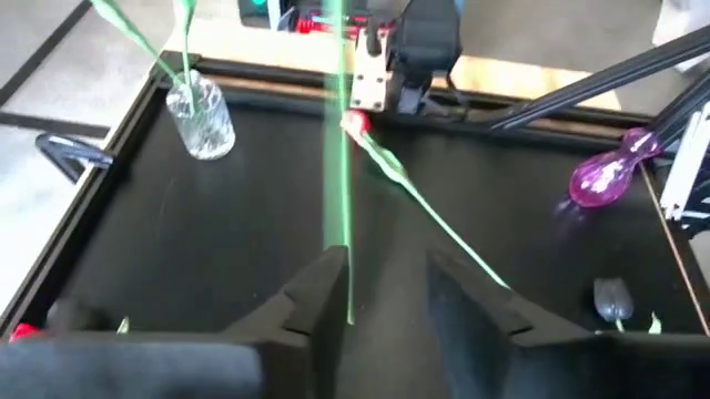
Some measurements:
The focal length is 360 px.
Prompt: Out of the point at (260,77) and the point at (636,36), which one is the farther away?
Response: the point at (636,36)

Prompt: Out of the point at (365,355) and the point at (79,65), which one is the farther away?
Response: the point at (79,65)

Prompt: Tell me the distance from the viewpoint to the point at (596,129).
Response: roughly 0.55 metres

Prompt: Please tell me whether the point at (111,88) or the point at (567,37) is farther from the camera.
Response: the point at (567,37)

